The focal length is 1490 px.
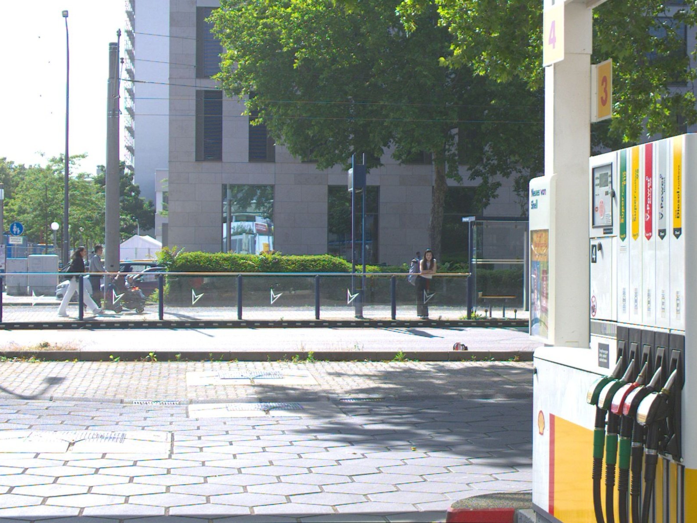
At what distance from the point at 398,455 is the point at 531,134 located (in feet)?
149

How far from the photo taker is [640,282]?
5.95m

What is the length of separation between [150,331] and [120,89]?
32.9ft

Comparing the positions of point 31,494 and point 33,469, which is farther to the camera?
point 33,469

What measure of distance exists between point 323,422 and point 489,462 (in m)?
3.02

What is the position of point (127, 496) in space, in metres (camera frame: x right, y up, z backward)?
(-1.40, -1.47, -9.46)

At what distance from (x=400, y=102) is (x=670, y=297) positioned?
1986 inches

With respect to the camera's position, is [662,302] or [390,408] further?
[390,408]

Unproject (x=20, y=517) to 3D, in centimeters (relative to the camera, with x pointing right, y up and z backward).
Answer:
(-192, -148, -876)

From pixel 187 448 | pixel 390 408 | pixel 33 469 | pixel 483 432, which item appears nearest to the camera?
pixel 33 469

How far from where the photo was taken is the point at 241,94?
5673 centimetres

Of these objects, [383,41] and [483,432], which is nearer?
[483,432]

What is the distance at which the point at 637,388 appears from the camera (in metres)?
5.81

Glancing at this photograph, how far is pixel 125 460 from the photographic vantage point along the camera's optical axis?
11.3 metres

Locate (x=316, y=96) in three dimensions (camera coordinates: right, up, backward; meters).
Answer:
(-1.24, 6.43, -58.50)

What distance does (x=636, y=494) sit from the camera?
230 inches

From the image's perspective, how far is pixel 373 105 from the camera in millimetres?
57458

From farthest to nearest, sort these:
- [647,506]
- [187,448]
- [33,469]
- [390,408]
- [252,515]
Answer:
[390,408], [187,448], [33,469], [252,515], [647,506]

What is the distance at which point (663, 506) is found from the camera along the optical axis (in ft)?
18.6

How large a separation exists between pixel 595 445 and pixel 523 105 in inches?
1945

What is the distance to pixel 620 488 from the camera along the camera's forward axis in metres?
6.18

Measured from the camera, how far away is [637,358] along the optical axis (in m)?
5.97

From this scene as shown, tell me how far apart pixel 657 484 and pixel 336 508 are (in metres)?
3.96
